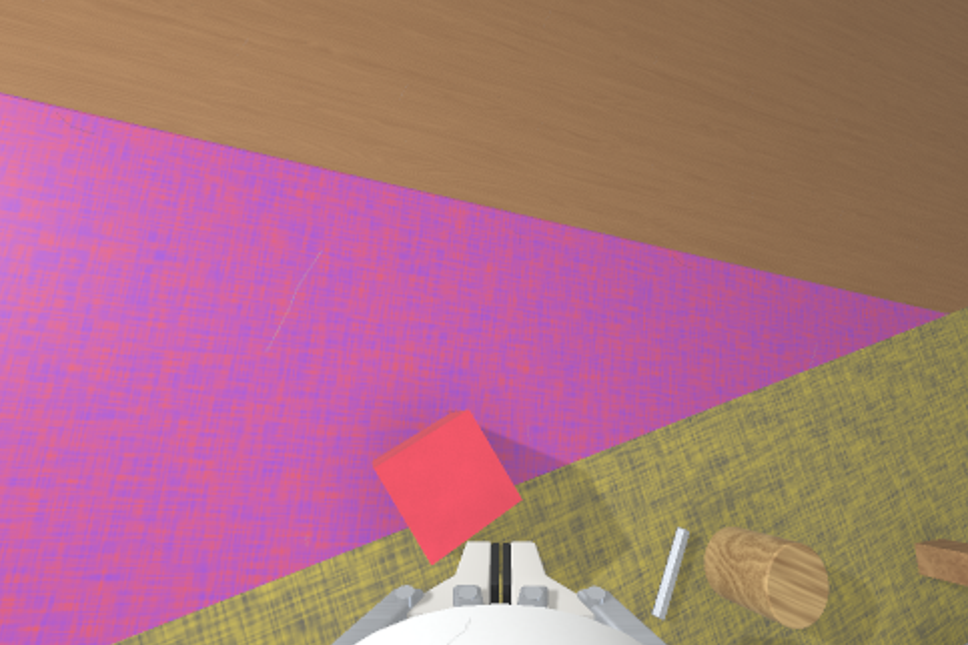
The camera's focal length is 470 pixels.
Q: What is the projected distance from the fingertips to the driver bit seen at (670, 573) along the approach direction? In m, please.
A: Approximately 0.102 m
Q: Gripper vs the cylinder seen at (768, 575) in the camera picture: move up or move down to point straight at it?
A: Down
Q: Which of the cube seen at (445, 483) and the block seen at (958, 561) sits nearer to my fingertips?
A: The cube
